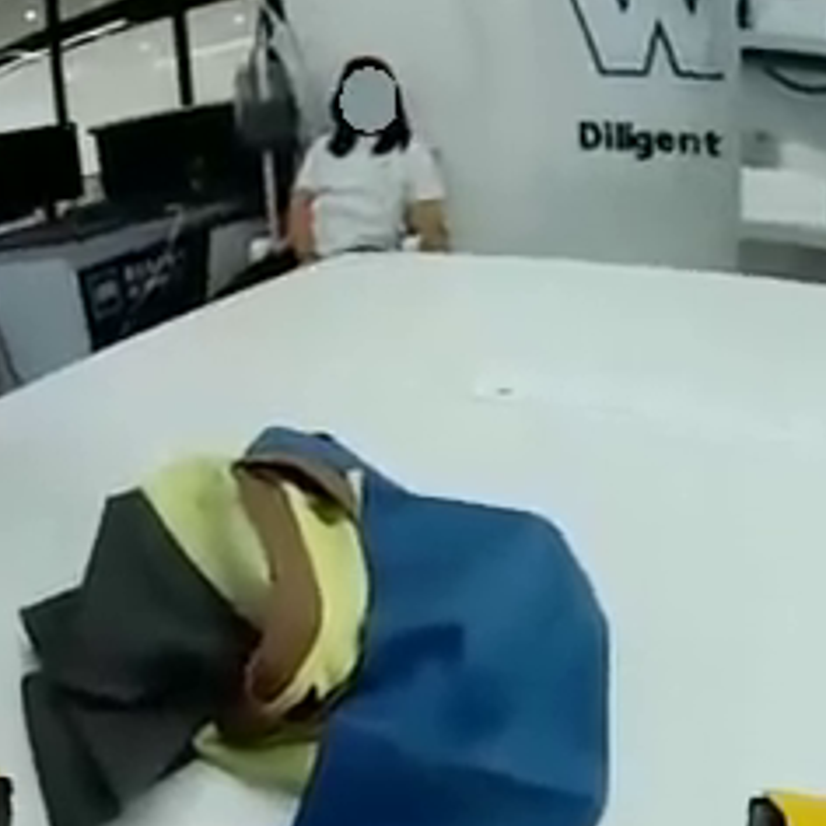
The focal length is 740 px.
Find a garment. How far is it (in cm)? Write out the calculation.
Pixel: (358, 194)
Opposite edges: (306, 196), (442, 196)
Size in pixels = 442 - 306 = 136 px
Physical size: about 44.1 cm
Distance from the camera = focal length * physical size / size in pixels = 740 * 44.1 / 136 = 240.0 cm
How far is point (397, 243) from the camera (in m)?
2.29
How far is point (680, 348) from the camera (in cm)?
67.0
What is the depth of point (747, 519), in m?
0.38
